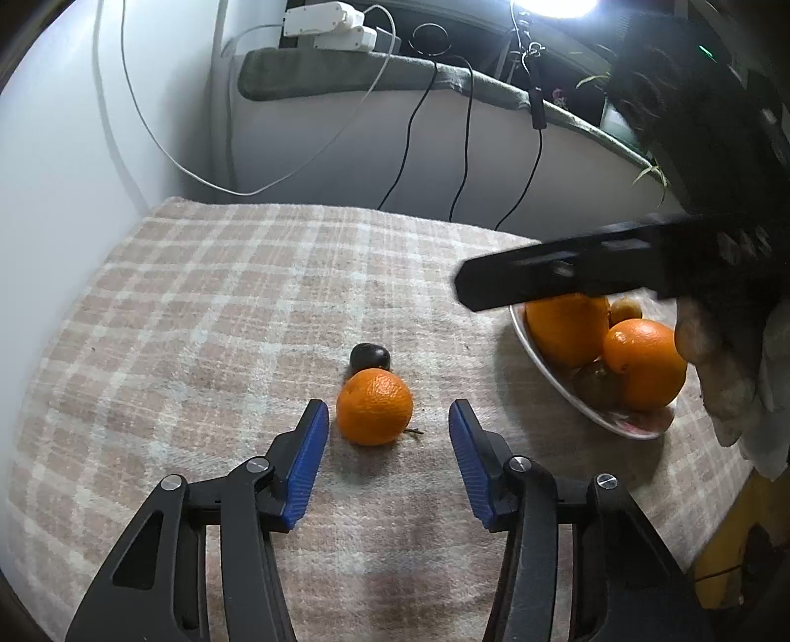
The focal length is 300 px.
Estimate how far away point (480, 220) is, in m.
0.47
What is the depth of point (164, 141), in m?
0.24
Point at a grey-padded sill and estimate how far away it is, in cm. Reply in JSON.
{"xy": [346, 78], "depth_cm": 30.7}
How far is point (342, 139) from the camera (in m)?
0.38
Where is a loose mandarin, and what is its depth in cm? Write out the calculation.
Pixel: (375, 406)
Endpoints: (335, 407), (414, 407)
Span in the image = 414 − 335 = 79 px
Physical span ≈ 3.6 cm
Depth = focal length × physical span ÷ span in the image = 300 × 3.6 ÷ 79 = 13.7 cm
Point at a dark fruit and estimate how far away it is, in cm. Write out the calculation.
Pixel: (369, 358)
Endpoints: (349, 361), (389, 354)
Span in the image = √((389 − 349)² + (361 − 354)²) = 41 px
Physical span ≈ 2.3 cm
Depth = focal length × physical span ÷ span in the image = 300 × 2.3 ÷ 41 = 16.8 cm
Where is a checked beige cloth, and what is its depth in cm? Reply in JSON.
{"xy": [206, 306], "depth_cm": 18.3}
